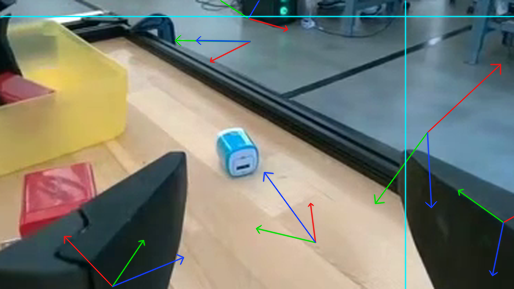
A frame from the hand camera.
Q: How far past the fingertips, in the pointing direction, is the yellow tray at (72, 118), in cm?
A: 30 cm
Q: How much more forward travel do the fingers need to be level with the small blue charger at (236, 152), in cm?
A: 24 cm
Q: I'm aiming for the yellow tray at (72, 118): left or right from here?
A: left
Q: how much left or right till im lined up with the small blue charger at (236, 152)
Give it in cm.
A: left by 3 cm
